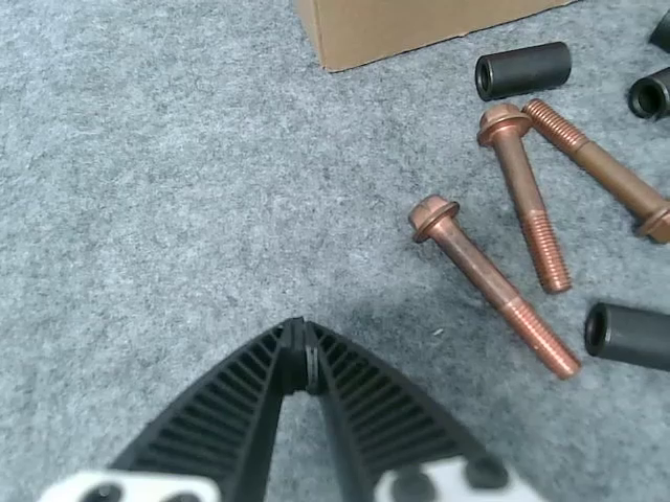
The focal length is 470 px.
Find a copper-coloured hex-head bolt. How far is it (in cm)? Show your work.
Pixel: (431, 219)
Opposite edges: (418, 205), (569, 349)
Apparent size = √((569 - 418)² + (349 - 205)²) = 209 px
Physical size ≈ 6.9 cm
Depth = focal length × physical size / apparent size = 470 × 6.9 / 209 = 15.5 cm
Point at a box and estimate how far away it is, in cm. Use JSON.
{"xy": [352, 33], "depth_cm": 19.3}
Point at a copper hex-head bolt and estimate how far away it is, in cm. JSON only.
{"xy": [643, 201], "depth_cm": 16.8}
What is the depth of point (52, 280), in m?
0.183
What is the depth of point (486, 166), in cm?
19.2
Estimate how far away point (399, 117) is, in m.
0.206
